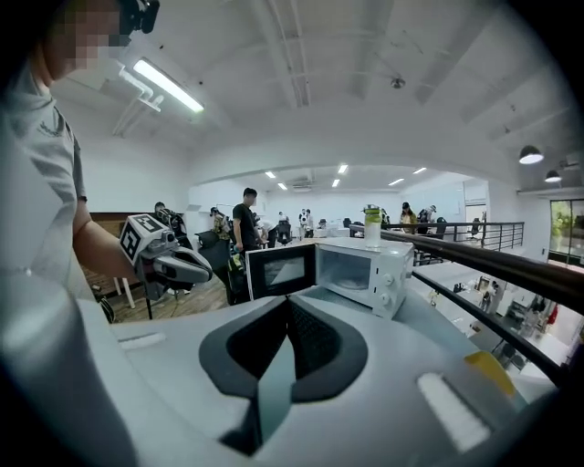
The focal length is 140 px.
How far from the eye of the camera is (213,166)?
282.6 cm

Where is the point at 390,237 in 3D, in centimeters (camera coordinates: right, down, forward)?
(83.0, 7.1, 97.3)

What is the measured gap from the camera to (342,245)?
0.60 metres

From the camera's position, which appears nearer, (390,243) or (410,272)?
(410,272)

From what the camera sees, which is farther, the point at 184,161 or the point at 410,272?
the point at 184,161

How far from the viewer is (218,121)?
2263 millimetres

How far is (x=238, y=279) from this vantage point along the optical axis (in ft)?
3.80

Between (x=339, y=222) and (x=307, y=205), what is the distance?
1.48m

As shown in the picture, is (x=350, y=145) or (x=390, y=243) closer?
(x=390, y=243)

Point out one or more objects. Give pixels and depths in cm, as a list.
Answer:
- container [353,283]: 66.1 cm

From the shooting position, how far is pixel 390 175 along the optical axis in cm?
453.9

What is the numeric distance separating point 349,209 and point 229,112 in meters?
5.03

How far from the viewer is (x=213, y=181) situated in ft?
9.80

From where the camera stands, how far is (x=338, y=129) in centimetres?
222.5

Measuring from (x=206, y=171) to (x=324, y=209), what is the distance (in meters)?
4.22

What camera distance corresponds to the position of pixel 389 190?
16.463ft

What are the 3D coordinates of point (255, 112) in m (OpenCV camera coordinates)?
(-0.700, -2.543, 2.450)

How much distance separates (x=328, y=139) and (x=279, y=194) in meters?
3.36
